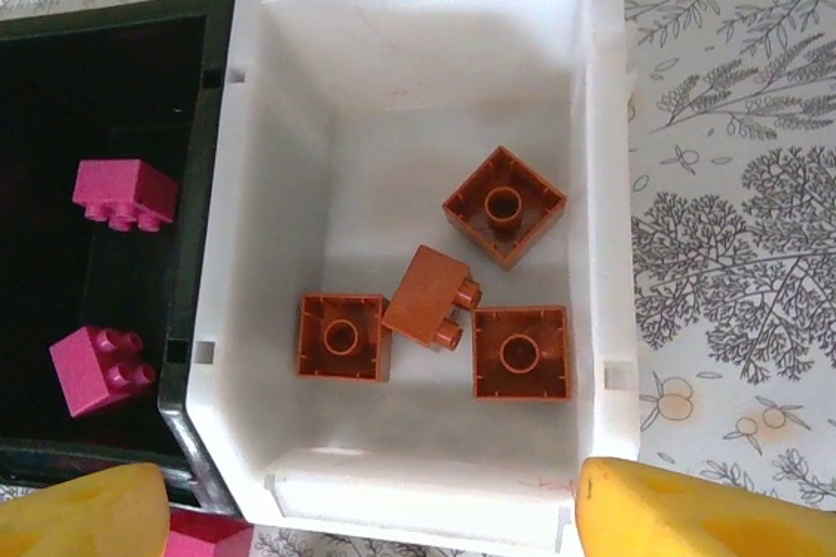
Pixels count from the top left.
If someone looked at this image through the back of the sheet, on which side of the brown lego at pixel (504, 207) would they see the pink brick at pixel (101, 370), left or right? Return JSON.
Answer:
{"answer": "right"}
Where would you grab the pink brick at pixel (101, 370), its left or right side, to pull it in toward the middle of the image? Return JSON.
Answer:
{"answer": "right"}
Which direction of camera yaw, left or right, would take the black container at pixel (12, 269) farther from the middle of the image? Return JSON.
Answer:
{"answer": "right"}
